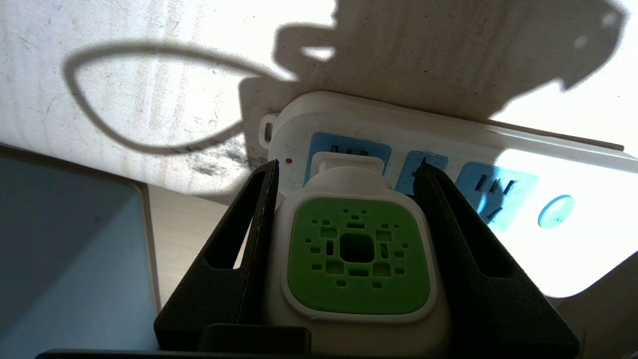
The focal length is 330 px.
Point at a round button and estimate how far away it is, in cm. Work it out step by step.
Pixel: (556, 218)
Edges: (541, 227), (571, 196)
Apparent size = sqrt((571 - 541)^2 + (227 - 196)^2) = 43 px
Real size: about 2.0 cm
Depth = focal length * real size / apparent size = 330 * 2.0 / 43 = 15.3 cm
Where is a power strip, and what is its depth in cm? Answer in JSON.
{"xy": [499, 144], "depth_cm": 14.5}
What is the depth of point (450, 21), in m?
0.135
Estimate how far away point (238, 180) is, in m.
0.201
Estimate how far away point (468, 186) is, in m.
0.153
